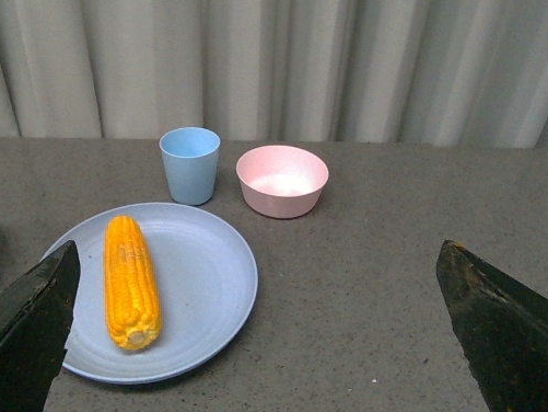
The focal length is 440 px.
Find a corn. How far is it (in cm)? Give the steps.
Pixel: (130, 282)
Opposite edges: (104, 285), (155, 280)
Apparent span = √((155 − 104)² + (285 − 280)²) = 51 px
Physical span ≈ 4.7 cm
Depth = focal length × physical span ÷ apparent span = 440 × 4.7 ÷ 51 = 40.5 cm
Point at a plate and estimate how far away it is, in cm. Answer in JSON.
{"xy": [202, 282], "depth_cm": 45.4}
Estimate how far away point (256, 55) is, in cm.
66.4
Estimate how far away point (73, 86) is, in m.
0.69
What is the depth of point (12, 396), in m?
0.07
